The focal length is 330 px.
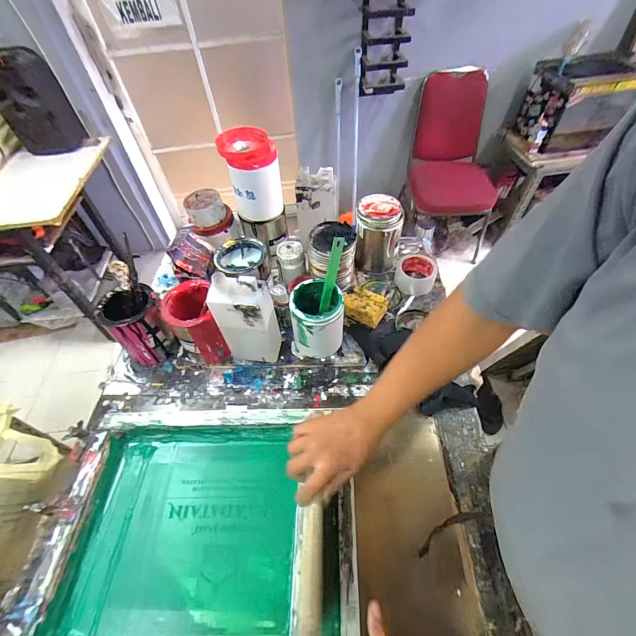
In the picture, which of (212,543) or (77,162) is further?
(77,162)

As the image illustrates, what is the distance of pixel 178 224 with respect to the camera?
2292mm

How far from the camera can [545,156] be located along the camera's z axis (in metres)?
1.70

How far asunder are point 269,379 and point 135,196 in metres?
1.76

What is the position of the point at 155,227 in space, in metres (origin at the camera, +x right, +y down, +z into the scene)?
(-1.044, -0.579, 2.125)

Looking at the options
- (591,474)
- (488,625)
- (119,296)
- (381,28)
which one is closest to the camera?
(591,474)

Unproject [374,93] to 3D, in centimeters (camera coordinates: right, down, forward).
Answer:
(28.7, -114.0, 168.4)

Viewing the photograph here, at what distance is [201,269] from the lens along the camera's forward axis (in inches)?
27.38

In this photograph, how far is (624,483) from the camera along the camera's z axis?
0.676ft

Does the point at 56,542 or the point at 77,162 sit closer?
the point at 56,542

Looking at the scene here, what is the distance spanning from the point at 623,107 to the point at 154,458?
2408 millimetres

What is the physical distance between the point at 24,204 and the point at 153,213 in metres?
0.74

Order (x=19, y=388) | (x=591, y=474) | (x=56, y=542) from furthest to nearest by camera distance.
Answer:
(x=19, y=388) → (x=56, y=542) → (x=591, y=474)

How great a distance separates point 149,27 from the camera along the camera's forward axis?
145.2 cm

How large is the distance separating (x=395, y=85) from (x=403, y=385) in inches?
71.06

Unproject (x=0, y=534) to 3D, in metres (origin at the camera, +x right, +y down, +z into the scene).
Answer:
(-1.256, 0.858, 1.312)

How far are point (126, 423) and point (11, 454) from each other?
0.74 metres

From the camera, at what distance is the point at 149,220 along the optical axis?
81.61 inches

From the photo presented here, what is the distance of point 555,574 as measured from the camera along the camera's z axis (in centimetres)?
25.7

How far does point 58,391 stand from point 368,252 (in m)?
1.78

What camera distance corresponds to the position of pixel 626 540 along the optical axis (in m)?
0.20

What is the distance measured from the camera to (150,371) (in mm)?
710

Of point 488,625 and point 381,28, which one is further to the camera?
point 381,28
